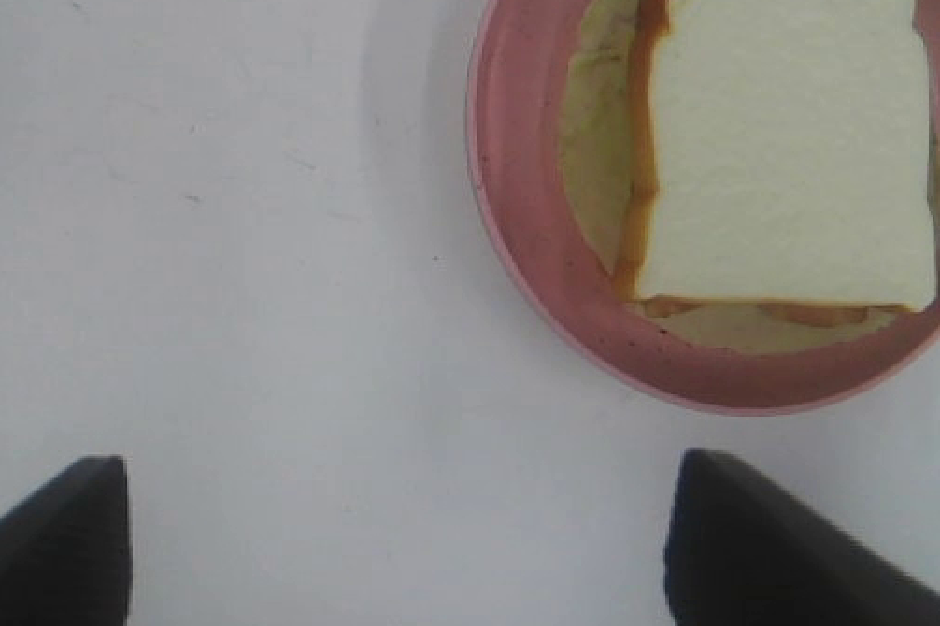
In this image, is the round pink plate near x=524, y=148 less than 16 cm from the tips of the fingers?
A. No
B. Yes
A
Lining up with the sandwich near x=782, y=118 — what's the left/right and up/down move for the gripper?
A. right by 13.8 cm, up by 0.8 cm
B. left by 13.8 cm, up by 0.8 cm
A
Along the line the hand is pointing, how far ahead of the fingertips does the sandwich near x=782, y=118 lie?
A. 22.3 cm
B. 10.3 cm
A
